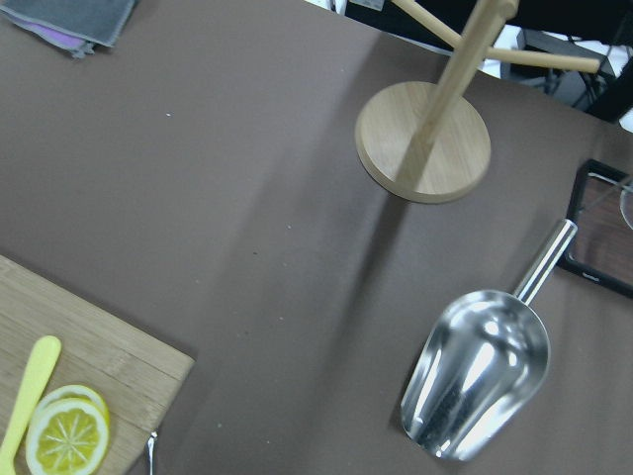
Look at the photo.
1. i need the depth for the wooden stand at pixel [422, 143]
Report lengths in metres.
0.492
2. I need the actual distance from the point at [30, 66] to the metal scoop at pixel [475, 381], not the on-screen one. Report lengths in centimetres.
55.8
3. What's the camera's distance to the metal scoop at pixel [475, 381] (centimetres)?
39.0
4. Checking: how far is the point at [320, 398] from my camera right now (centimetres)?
39.9
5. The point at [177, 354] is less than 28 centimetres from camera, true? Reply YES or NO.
NO.
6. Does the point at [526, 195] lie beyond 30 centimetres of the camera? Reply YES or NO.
YES.
